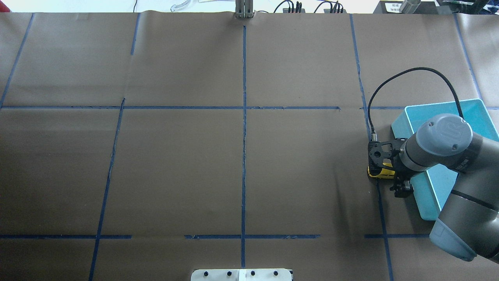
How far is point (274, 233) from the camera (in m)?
0.760
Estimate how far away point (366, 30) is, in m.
1.015
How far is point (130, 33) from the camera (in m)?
0.997
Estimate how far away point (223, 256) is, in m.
0.739
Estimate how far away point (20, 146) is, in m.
0.840
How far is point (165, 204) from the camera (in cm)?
78.9
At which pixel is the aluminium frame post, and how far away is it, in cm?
(243, 8), 99.0 cm
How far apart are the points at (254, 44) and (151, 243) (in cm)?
72.9
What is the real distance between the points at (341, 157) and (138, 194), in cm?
61.8
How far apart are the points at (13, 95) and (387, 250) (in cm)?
125.1
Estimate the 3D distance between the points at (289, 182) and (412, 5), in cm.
88.1
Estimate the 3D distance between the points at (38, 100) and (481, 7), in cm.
171.8
